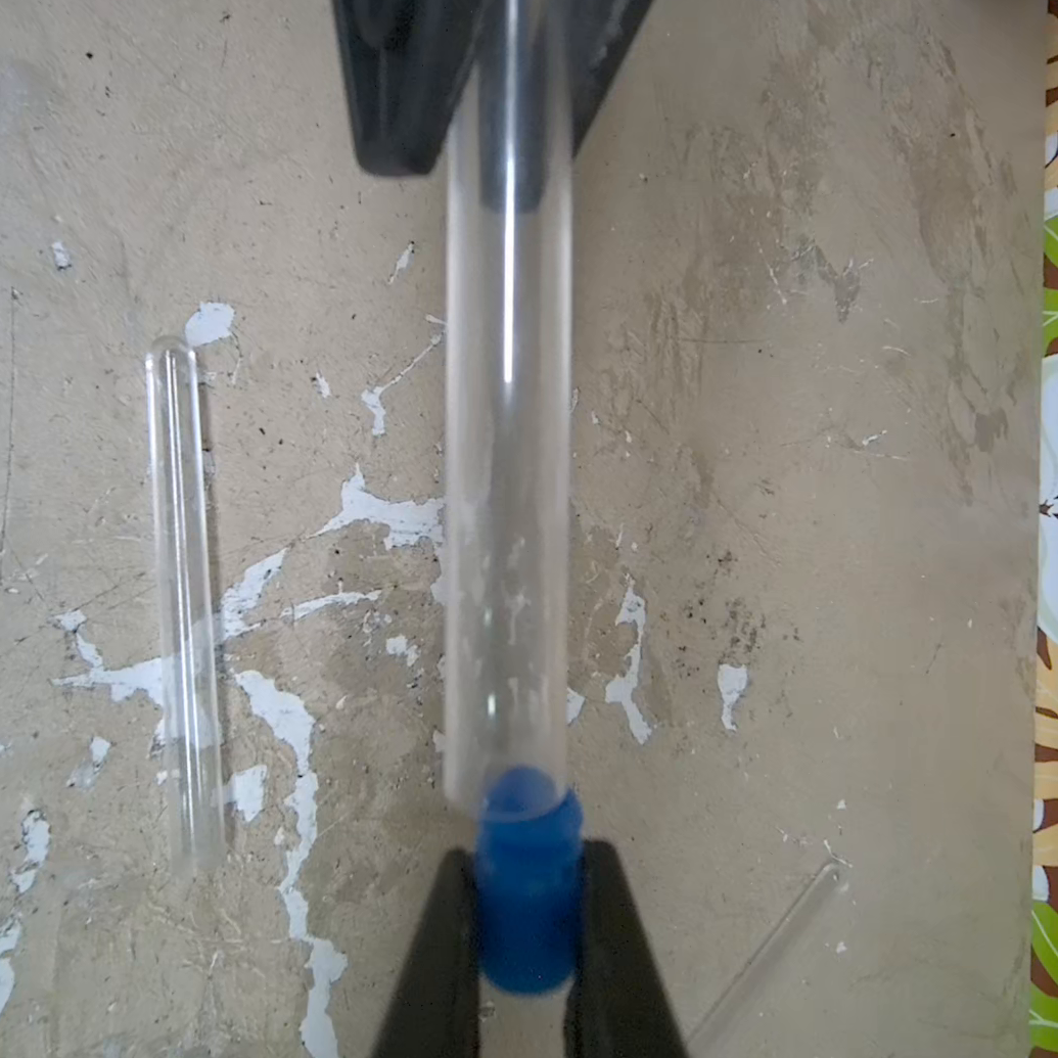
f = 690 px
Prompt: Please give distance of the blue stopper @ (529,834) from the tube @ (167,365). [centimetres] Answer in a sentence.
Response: The distance from the blue stopper @ (529,834) to the tube @ (167,365) is 18.6 cm.

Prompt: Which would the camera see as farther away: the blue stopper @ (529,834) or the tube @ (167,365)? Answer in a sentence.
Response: Between the tube @ (167,365) and the blue stopper @ (529,834), the one that lies farther from the camera is the tube.

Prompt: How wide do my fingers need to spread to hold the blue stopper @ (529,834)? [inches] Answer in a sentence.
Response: Measured across, the blue stopper @ (529,834) comes to 0.5 in.

